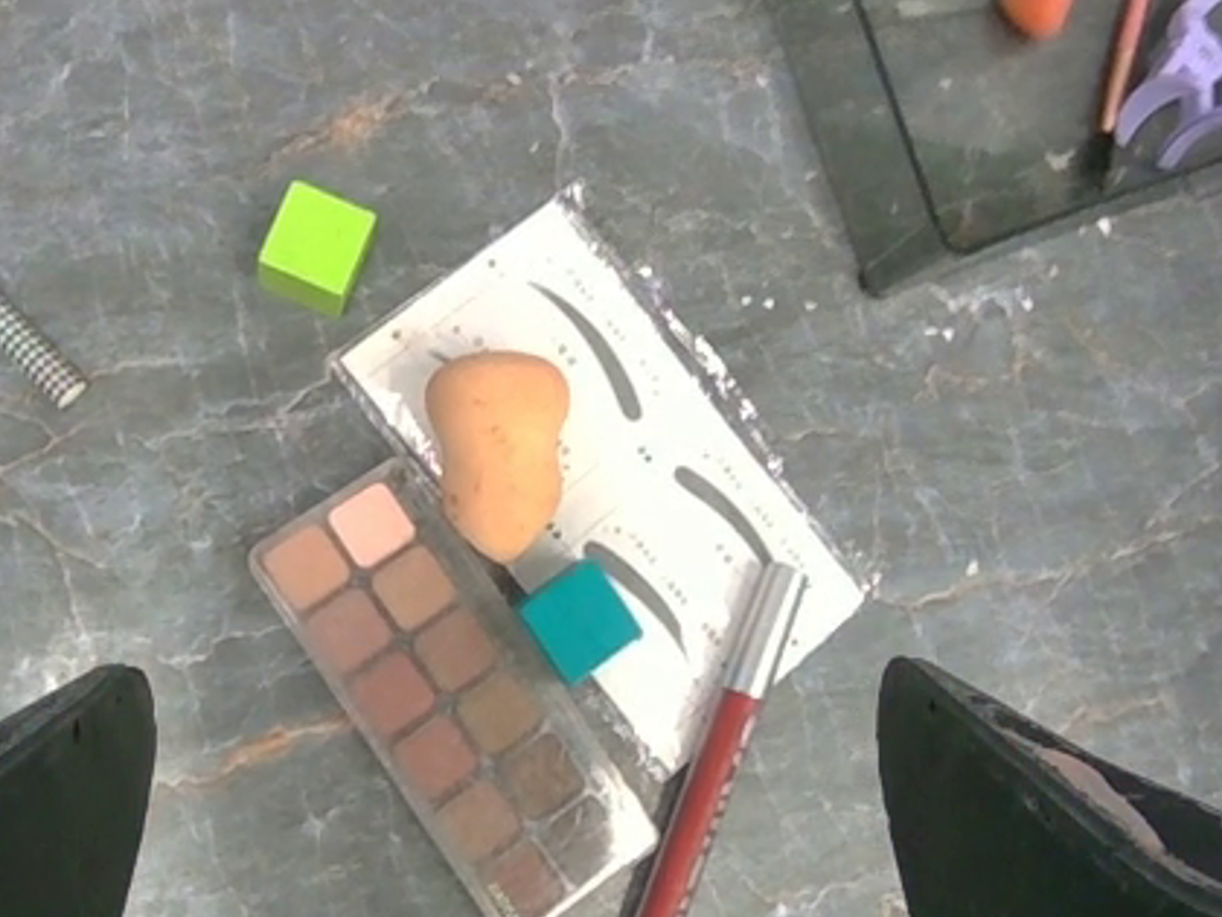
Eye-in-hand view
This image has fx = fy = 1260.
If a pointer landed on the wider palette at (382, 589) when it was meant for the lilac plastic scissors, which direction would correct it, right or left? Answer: Right.
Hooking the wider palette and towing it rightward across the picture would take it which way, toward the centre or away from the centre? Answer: Toward the centre.
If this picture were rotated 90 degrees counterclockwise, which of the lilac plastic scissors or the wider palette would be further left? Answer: The lilac plastic scissors.
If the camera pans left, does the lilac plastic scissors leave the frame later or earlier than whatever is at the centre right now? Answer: Earlier.
